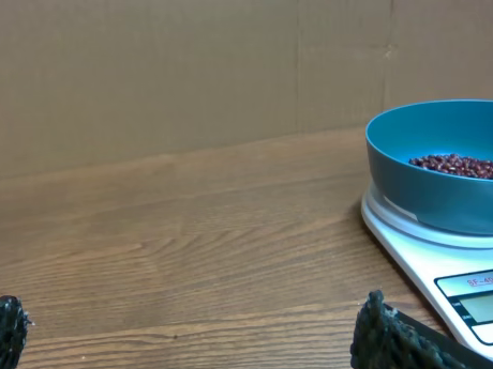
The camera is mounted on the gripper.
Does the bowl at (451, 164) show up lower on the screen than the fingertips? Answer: no
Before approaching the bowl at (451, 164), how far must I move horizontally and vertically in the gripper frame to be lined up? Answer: right by 25.4 cm and down by 5.3 cm
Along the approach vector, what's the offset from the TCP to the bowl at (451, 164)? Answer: approximately 25.1 cm
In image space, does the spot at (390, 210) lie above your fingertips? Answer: yes
